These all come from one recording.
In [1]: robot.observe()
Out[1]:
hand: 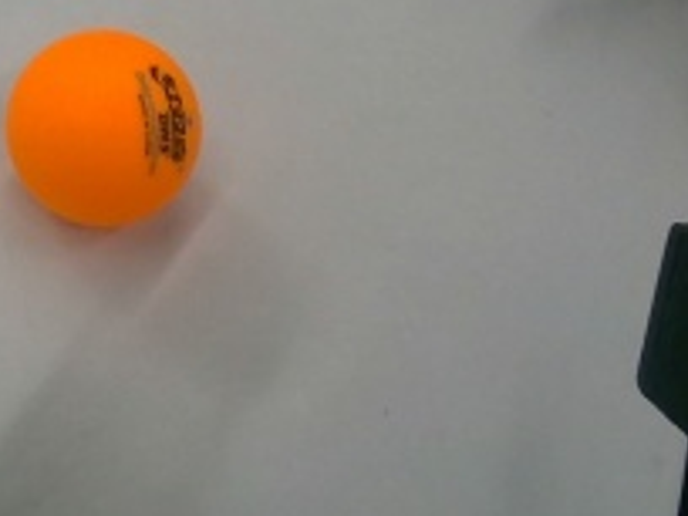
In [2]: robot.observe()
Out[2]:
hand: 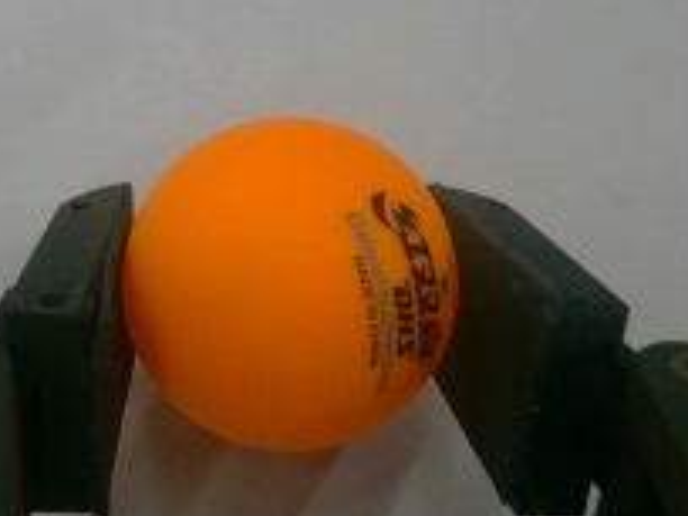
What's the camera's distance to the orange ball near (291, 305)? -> The orange ball near (291, 305) sits about 7 centimeters away.
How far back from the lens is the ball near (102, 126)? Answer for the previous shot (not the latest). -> Roughly 13 centimeters from the viewpoint.
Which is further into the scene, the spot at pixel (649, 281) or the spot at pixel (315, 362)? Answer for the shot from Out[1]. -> The spot at pixel (649, 281) lies farther out.
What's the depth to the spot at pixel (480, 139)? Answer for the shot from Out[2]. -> Estimated at 14 centimeters.
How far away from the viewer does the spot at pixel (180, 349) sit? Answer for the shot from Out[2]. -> Depth: 7 centimeters.
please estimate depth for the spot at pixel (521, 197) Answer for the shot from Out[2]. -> About 14 centimeters.
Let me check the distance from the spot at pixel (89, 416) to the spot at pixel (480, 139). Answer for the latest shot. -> I get 10 centimeters.
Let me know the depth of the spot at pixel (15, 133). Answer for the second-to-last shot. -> Looks like 13 centimeters.
